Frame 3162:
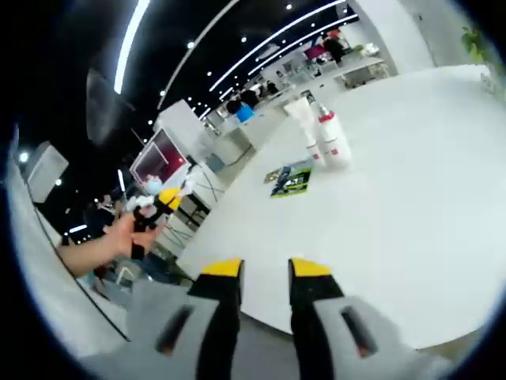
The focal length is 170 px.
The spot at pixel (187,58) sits 262.2 cm from the camera.
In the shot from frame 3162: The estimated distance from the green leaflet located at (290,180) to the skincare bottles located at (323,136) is 17.1 cm.
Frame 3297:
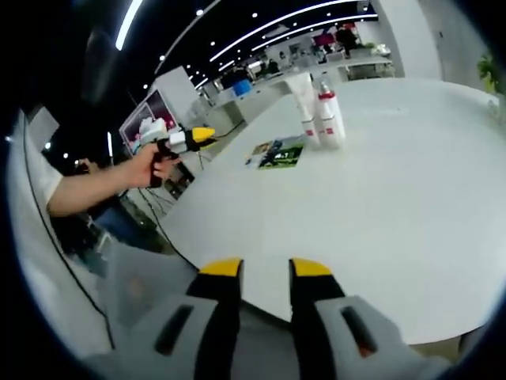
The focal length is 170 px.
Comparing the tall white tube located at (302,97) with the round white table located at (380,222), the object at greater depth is the tall white tube.
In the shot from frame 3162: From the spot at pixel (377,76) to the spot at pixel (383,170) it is 318.6 cm.
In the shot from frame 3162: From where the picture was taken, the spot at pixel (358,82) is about 231.6 cm away.
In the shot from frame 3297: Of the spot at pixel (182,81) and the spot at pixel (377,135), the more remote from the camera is the spot at pixel (182,81).
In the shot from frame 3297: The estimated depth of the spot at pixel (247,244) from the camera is 27.9 cm.
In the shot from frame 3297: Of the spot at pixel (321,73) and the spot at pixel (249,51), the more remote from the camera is the spot at pixel (249,51).
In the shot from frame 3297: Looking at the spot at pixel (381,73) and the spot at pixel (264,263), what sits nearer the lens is the spot at pixel (264,263).
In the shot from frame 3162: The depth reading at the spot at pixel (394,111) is 39.2 cm.
